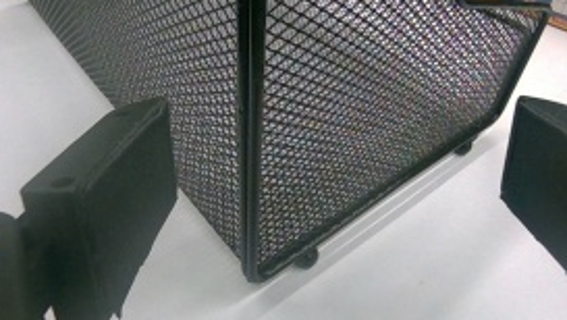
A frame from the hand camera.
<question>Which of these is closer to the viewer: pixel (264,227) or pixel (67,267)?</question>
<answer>pixel (67,267)</answer>
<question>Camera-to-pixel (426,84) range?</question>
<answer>approximately 16.3 centimeters</answer>
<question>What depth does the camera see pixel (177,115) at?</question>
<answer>approximately 16.3 centimeters</answer>
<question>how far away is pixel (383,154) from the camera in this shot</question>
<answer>approximately 17.4 centimeters</answer>
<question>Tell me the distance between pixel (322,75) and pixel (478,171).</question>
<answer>approximately 14.8 centimeters</answer>
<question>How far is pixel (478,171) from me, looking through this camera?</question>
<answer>approximately 23.3 centimeters</answer>
